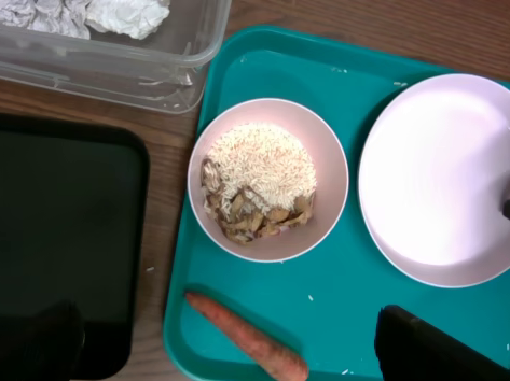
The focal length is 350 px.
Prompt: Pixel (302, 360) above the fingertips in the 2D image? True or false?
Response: false

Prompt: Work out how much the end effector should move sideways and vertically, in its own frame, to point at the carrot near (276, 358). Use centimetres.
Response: 3.8 cm to the right; 17.5 cm down

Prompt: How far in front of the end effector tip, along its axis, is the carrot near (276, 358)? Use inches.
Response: 5.0 in

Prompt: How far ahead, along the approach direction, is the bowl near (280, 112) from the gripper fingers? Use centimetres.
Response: 19.7 cm

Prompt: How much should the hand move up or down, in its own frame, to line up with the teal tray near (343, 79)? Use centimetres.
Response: 2.8 cm up

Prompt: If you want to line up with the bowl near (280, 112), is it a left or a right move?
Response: right

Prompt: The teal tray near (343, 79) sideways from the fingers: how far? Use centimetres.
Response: 9.9 cm to the right

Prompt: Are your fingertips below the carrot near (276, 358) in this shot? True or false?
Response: false

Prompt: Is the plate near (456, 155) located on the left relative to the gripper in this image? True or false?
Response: false

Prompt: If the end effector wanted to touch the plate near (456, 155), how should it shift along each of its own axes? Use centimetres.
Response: 21.0 cm to the right; 3.7 cm down; 23.6 cm forward

